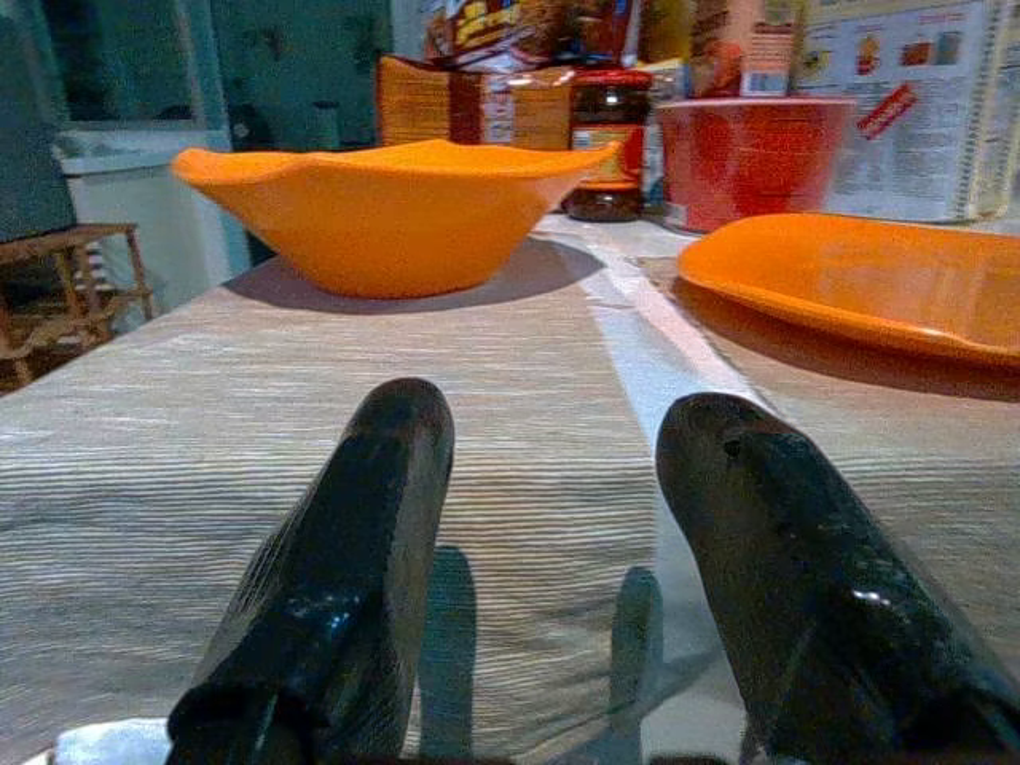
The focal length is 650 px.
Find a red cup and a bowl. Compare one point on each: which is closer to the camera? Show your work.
Red cup: pixel (741, 158), depth ≈ 40.6 cm
Bowl: pixel (345, 203), depth ≈ 22.6 cm
Comparison: 22.6 < 40.6
Closer to the camera: bowl
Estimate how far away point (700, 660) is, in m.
0.168
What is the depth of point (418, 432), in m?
0.084
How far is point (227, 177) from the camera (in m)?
0.230
